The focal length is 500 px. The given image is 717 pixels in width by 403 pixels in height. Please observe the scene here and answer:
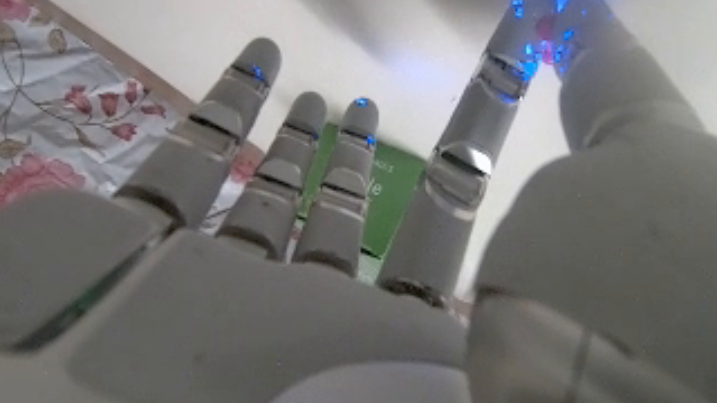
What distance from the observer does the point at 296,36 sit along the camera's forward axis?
24.3 centimetres

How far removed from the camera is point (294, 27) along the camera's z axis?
238mm

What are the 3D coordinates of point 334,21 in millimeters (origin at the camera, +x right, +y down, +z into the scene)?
(-9, -73, 214)

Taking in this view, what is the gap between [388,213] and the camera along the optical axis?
28.9 cm

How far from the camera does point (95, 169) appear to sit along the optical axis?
0.555m

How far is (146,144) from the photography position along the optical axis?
58.1 cm

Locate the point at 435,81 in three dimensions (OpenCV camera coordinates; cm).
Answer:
(3.5, -4.9, 21.4)

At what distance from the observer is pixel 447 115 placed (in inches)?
9.11

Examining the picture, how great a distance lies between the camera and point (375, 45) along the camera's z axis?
0.699ft

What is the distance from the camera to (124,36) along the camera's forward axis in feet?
1.253

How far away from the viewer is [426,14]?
178 millimetres
